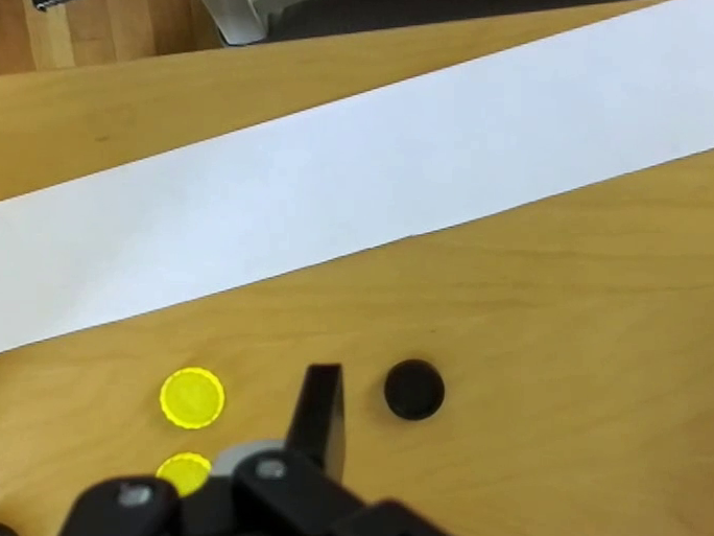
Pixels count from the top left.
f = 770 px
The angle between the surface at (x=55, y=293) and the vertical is 90°.
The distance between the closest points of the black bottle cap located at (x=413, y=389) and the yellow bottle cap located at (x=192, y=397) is 85 millimetres.
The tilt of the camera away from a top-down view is 8°.
